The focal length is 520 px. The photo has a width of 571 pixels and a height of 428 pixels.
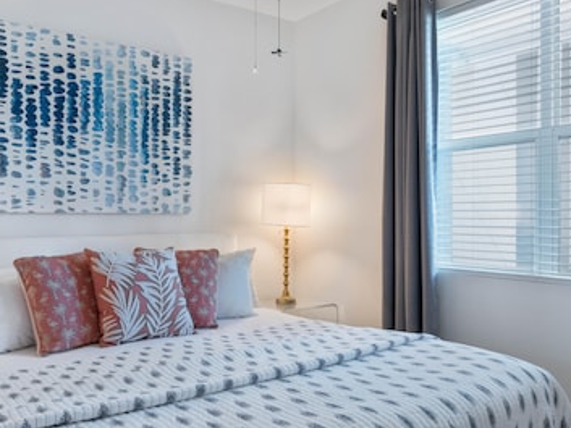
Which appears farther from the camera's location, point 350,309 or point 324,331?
point 350,309

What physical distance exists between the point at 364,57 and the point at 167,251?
73.5 inches

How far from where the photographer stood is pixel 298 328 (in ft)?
8.03

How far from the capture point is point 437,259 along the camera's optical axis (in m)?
3.11

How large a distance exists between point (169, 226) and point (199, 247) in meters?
0.24

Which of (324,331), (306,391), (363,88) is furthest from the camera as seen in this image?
(363,88)

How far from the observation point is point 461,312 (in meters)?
3.01

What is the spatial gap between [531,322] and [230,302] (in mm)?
1494

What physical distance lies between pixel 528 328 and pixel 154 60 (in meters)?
2.57

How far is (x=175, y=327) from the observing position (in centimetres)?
233

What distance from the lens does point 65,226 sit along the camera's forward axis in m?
2.85

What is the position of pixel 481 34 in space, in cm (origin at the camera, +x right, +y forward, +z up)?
(103, 297, 96)

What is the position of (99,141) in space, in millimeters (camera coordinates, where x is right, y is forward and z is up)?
(-1086, 2931, 423)

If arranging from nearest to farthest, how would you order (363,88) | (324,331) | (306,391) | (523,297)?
(306,391)
(324,331)
(523,297)
(363,88)

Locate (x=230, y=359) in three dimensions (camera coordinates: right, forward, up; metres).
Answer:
(-0.20, 1.85, -0.52)

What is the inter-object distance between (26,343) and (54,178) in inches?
40.3

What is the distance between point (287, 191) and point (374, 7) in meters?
1.30

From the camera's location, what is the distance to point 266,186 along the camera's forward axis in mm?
3567

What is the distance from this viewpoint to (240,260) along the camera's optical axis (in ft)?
9.59

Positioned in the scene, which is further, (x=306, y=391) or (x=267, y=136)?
(x=267, y=136)

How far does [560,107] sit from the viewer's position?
2.66 metres

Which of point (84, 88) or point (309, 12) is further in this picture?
point (309, 12)

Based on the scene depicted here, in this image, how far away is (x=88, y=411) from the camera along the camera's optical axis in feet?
4.23
